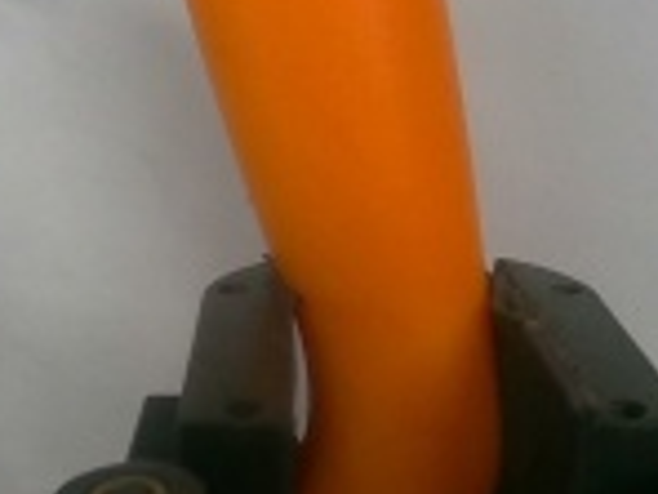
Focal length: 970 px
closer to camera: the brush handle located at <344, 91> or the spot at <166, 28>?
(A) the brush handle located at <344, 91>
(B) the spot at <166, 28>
A
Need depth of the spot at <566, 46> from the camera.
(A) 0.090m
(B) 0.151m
B
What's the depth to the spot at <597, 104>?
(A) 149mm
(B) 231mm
A
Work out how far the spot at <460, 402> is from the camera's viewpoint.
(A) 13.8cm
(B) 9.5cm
B
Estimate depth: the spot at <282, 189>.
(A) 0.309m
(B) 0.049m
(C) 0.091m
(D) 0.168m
C
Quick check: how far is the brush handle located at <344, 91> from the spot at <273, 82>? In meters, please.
0.006m.
